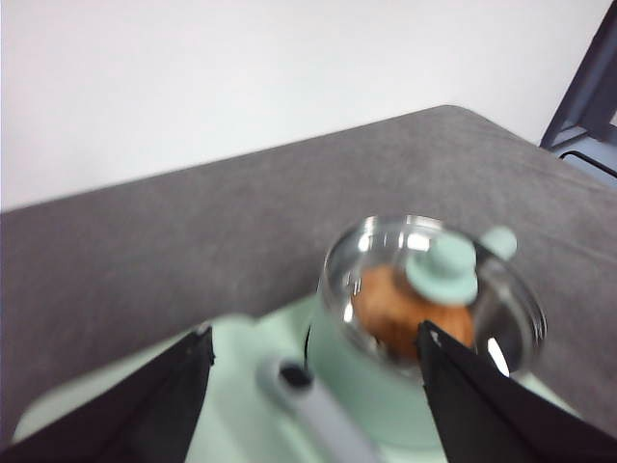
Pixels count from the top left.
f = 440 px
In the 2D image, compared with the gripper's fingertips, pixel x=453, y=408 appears lower.
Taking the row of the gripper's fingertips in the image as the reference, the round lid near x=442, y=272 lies above it.
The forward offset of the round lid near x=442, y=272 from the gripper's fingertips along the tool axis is 15 cm.
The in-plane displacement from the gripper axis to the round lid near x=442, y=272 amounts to 8 cm right and 5 cm down.
